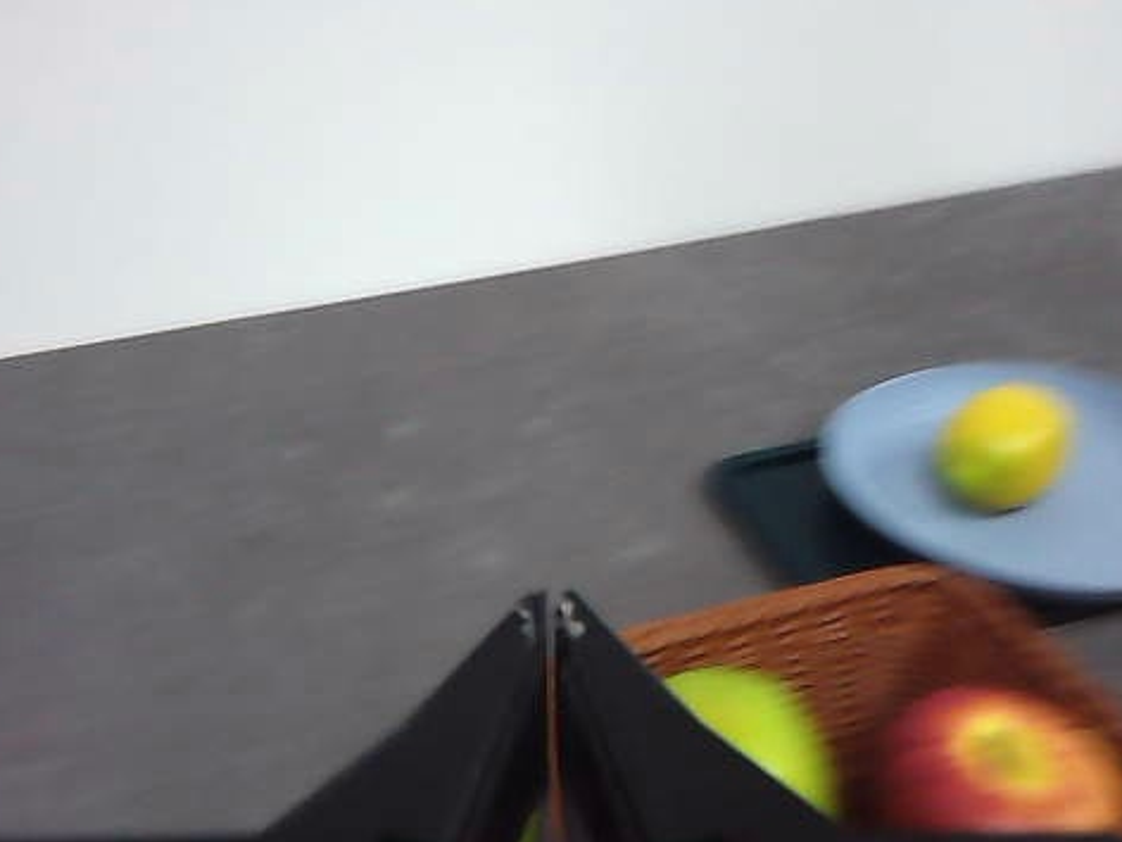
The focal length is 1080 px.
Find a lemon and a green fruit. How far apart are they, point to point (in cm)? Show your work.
Lemon: at (1004, 445), depth ≈ 53.9 cm
Green fruit: at (752, 707), depth ≈ 36.2 cm
Difference in the image plane ≈ 17.8 cm
Depth difference = 53.9 - 36.2 = 17.7 cm
Straight-line distance = √(difference in the image plane² + depth difference²) = √(17.8² + 17.7²) = 25.1 cm
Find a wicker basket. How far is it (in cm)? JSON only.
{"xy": [868, 641], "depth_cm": 43.6}
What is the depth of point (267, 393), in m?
0.712
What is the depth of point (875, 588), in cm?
43.2
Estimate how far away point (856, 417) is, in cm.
60.8
